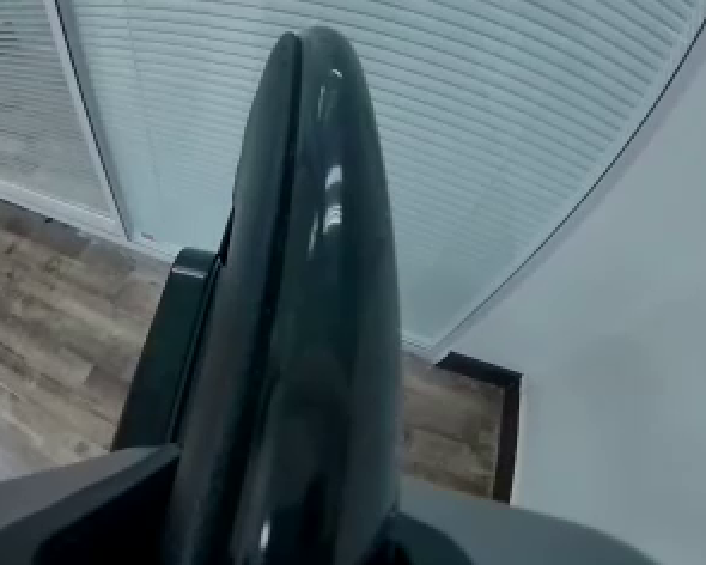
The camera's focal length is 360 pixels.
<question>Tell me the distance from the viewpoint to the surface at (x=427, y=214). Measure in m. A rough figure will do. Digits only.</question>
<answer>0.89</answer>
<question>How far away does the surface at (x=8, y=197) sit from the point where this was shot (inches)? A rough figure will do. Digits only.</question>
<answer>43</answer>
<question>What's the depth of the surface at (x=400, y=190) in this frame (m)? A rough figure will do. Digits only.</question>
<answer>0.85</answer>
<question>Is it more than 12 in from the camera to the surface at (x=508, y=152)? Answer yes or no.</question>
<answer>Yes.</answer>
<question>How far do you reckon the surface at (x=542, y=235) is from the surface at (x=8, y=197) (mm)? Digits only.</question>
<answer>1990</answer>
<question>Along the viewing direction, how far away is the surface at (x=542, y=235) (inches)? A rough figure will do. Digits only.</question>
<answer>34</answer>
